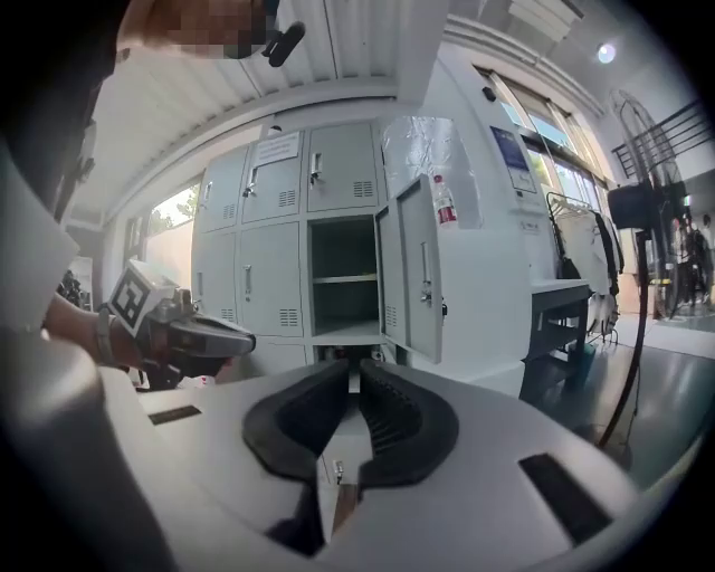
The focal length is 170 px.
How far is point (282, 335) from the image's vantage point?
0.583m

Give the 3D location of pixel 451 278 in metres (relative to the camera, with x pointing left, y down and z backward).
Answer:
(-0.302, -0.003, -0.492)

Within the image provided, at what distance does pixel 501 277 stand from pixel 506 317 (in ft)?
0.482

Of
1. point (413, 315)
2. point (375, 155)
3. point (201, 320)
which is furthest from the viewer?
point (375, 155)

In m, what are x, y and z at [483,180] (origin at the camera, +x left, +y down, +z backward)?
(-0.748, -0.586, -0.771)

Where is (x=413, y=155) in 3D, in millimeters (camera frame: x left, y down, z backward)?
(-260, -560, -640)

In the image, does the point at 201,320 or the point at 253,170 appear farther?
the point at 253,170

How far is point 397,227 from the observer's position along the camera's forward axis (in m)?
0.444

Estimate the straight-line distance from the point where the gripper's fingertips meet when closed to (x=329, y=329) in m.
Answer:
0.606

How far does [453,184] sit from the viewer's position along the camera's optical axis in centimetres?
62.9

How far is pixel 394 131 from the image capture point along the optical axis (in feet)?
2.116

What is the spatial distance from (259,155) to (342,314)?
3.035 feet

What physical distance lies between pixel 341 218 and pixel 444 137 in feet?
2.263

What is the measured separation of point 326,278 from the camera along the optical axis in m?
0.633

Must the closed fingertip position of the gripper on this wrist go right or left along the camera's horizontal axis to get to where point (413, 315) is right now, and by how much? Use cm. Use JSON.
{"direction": "right", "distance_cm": 15.2}

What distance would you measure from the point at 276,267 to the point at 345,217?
0.314 m

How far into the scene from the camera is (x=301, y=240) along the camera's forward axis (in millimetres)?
586

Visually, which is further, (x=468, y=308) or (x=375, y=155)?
(x=375, y=155)

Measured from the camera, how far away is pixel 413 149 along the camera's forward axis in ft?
2.100

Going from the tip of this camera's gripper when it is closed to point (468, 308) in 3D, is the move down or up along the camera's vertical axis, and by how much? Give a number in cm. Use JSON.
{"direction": "down", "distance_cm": 4.2}

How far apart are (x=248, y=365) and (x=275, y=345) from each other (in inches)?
7.01

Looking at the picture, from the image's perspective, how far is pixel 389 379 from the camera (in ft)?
0.241

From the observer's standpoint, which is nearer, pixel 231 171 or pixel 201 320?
pixel 201 320

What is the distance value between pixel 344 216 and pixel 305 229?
150mm

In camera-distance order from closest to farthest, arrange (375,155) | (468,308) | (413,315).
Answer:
(413,315)
(468,308)
(375,155)

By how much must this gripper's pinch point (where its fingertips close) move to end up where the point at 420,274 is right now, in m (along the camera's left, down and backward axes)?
(-0.158, -0.066, -0.275)

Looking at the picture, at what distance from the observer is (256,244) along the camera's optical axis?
0.598 m
